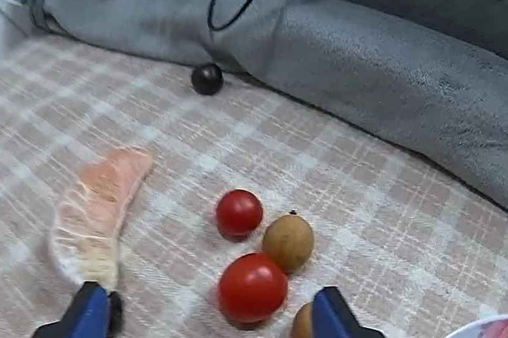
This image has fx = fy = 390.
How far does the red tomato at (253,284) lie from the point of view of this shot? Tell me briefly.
Maybe 6.5 in.

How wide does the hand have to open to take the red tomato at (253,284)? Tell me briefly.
Roughly 1.3 in.

